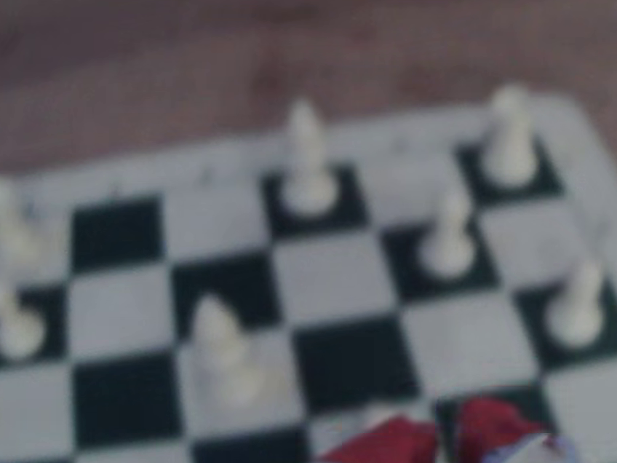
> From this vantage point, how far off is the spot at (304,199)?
~32.1 centimetres.
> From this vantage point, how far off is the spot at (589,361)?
~27.4 centimetres.
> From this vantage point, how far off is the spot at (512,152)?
~32.1 centimetres.
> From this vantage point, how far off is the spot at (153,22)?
~41.5 centimetres.
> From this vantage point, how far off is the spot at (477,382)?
~27.1 centimetres.
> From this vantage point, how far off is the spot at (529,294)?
~29.3 centimetres.
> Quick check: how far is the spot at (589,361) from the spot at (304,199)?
~11.5 centimetres.
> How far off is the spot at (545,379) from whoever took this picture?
~27.0 centimetres.
